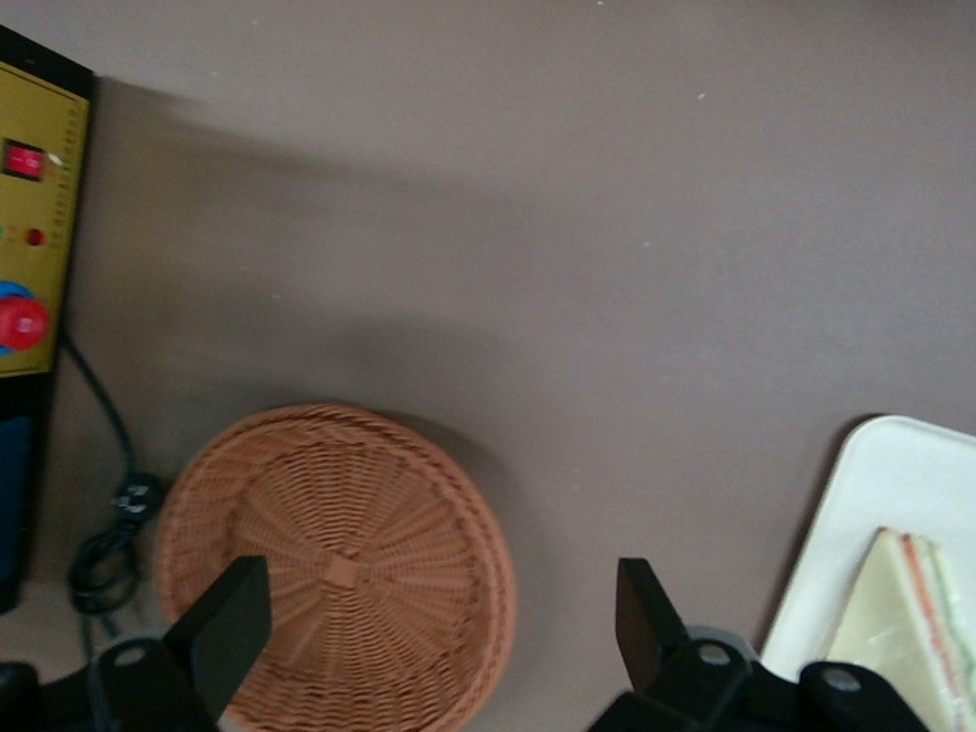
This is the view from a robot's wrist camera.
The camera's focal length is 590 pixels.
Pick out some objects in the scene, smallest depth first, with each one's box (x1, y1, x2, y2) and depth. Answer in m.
- white tray: [761, 416, 976, 680]; 0.441 m
- yellow black control box: [0, 63, 90, 378]; 0.442 m
- sandwich: [828, 528, 976, 732]; 0.450 m
- round wicker basket: [156, 404, 515, 732]; 0.493 m

